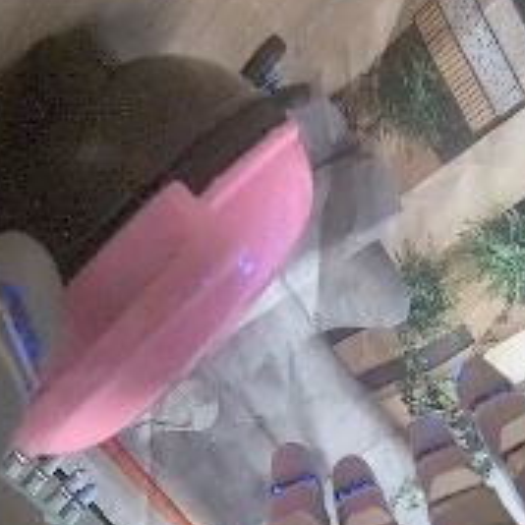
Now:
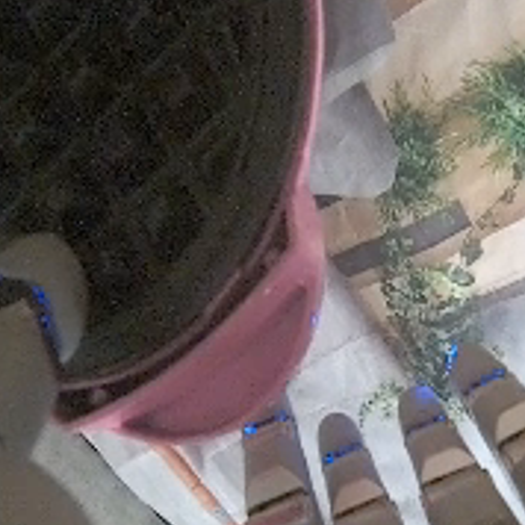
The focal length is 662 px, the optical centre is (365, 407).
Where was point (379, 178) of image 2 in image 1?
[396, 312]
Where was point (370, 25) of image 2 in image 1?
[382, 200]
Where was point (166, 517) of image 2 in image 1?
out of view
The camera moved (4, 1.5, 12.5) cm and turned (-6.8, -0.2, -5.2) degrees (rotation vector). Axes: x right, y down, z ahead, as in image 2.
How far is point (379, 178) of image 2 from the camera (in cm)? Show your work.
Match in image 1: (396, 312)
Lens distortion: small, but non-square pixels can throw off triangulation
Depth by eye: about 67.4 cm
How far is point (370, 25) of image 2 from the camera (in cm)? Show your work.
Match in image 1: (382, 200)
Lens distortion: small, but non-square pixels can throw off triangulation
Depth by eye: about 59.1 cm
